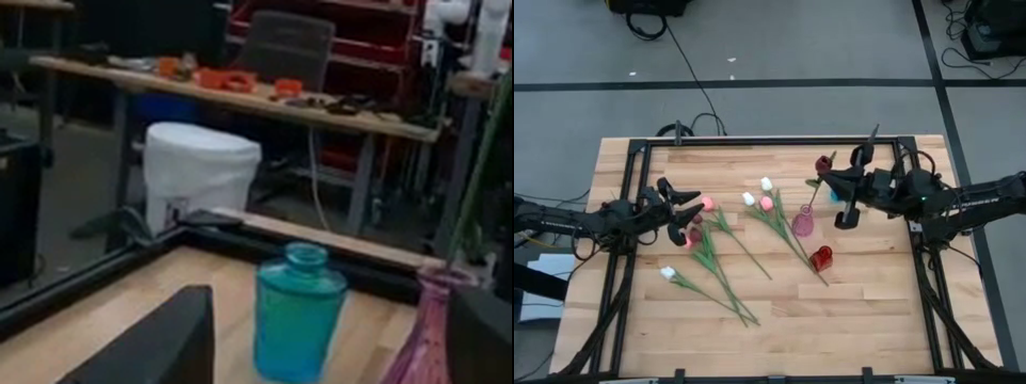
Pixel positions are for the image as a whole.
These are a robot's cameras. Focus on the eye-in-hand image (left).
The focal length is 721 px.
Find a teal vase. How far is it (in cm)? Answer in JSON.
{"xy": [300, 313], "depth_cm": 52.1}
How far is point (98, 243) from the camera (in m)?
3.103
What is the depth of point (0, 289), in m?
2.510
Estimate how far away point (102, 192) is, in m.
3.737
